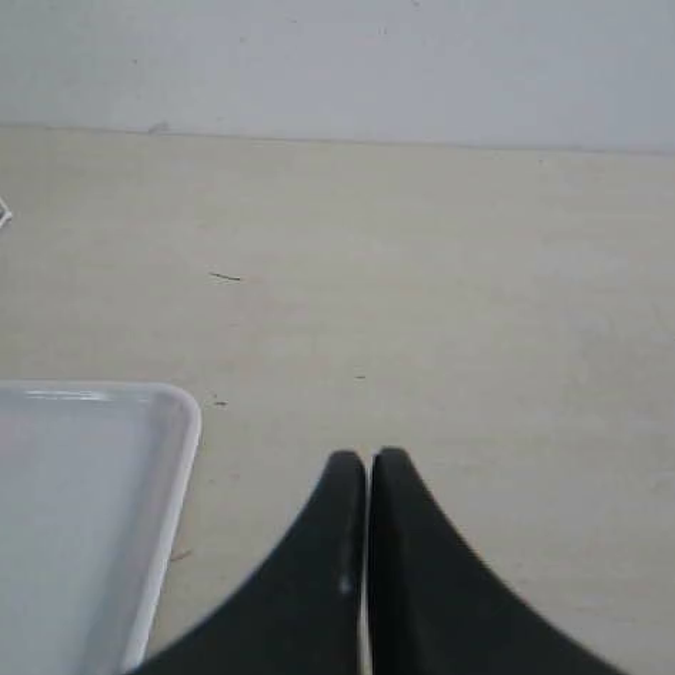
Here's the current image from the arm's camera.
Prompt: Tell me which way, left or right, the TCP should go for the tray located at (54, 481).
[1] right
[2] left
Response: [2] left

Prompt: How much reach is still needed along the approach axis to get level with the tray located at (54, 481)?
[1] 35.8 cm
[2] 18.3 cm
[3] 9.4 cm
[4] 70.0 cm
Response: [2] 18.3 cm

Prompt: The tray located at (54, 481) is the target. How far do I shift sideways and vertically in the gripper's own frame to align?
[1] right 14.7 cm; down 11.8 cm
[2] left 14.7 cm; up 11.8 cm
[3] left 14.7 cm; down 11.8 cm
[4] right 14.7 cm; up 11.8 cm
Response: [3] left 14.7 cm; down 11.8 cm

